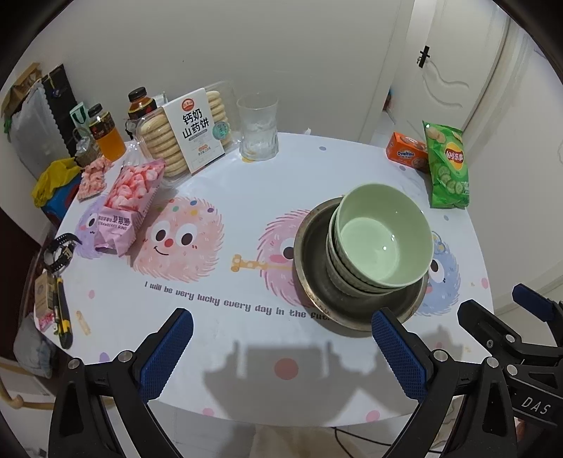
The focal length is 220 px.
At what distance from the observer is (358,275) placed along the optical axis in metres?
0.18

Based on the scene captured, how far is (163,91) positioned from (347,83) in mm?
868

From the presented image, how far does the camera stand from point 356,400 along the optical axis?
0.699 feet

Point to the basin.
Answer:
(318, 278)

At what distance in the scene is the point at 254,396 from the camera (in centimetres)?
21.4

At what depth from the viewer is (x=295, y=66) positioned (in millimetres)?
668

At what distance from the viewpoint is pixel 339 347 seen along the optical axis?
0.809 feet

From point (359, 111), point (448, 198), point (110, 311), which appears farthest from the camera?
point (359, 111)

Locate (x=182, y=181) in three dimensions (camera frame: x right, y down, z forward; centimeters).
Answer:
(-18.5, -12.0, 35.6)

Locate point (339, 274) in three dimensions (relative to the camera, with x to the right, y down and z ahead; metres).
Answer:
(0.060, 0.029, 0.222)

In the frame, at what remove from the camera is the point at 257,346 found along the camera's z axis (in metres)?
0.24

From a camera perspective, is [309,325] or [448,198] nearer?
[309,325]

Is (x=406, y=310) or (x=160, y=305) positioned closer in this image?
(x=406, y=310)

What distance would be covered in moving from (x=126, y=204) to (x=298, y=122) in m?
0.94

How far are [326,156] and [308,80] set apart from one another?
63.0 centimetres

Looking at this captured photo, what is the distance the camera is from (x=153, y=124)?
0.872 feet

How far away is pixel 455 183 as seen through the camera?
1.036 ft

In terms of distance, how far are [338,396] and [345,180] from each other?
347 millimetres
